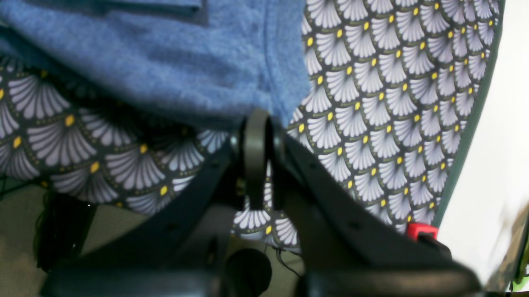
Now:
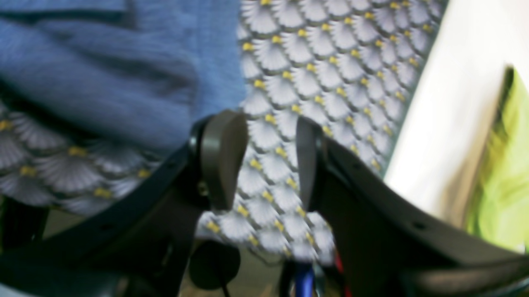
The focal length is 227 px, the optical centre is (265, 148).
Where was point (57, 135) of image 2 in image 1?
[129, 131]
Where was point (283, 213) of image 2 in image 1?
hidden
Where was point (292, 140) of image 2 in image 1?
[356, 140]
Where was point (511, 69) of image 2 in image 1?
out of view
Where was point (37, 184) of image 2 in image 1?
[108, 181]
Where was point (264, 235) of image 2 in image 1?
hidden
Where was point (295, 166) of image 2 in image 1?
[357, 169]
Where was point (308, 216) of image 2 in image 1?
hidden
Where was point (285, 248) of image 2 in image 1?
hidden
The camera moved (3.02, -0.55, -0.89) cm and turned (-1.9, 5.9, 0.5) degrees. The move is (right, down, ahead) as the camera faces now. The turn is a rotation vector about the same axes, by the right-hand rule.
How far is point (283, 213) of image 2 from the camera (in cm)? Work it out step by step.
Match in image 1: hidden, so can't triangulate
Depth by eye ~ 20.5 cm
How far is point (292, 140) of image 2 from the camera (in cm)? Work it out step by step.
Match in image 1: (356, 140)
Lens distortion: small
Corrected for the turn = (356, 140) rotated by (1.9, -5.9, -0.5) degrees = (330, 132)
Parallax in x = 330 - 292 = 38 px
Pixels from centre = 330 - 265 = 65 px
Depth = (focal length * move right - pixels from centre * move ahead) / parallax = (227 * 3.02 - 65 * (-0.89)) / 38 = (685.54 - (-57.85)) / 38 = 743.39 / 38 = 19.6 cm
